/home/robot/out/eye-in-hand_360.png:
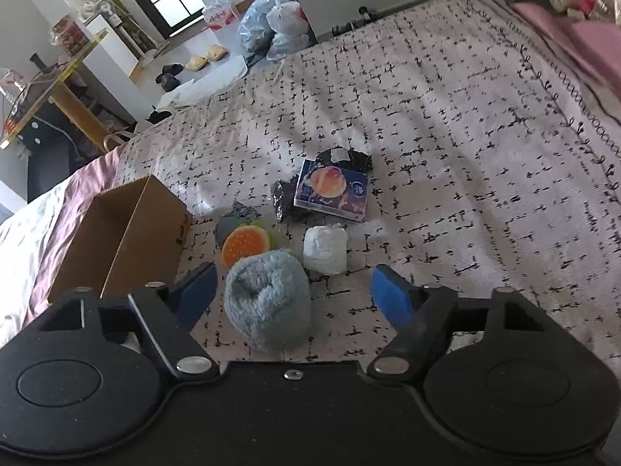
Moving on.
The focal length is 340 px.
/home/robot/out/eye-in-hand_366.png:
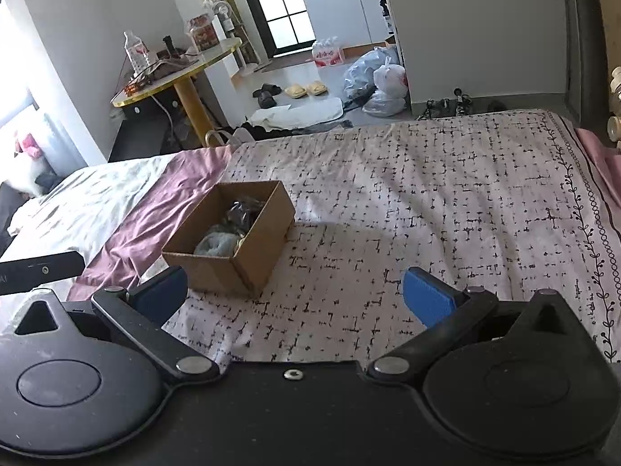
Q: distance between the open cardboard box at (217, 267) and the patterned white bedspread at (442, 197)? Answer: approximately 39.4 centimetres
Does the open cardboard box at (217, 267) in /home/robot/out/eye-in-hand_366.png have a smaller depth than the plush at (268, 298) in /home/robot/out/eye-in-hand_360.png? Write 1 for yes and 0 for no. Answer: 0
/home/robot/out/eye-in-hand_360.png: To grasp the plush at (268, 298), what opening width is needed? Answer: approximately 7.5 centimetres
